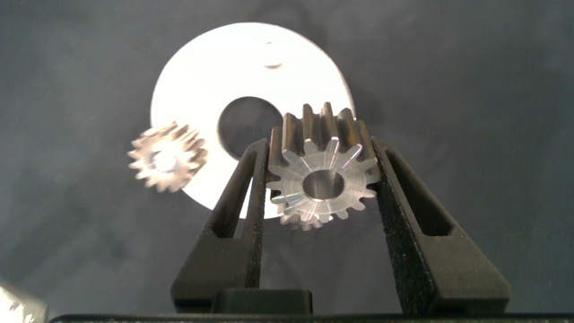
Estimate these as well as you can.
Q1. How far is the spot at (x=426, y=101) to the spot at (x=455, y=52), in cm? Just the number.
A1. 3.4

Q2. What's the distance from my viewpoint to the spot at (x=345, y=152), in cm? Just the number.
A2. 9.9

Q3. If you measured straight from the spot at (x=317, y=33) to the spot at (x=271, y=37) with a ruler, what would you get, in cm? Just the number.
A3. 2.9

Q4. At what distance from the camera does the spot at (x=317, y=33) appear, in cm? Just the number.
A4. 18.2

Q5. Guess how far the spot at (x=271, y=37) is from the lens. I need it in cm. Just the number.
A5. 17.9

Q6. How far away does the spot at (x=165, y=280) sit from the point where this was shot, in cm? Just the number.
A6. 25.9

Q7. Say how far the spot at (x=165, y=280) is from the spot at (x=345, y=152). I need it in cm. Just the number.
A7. 23.4

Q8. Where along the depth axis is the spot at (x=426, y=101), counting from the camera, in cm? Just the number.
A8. 19.7

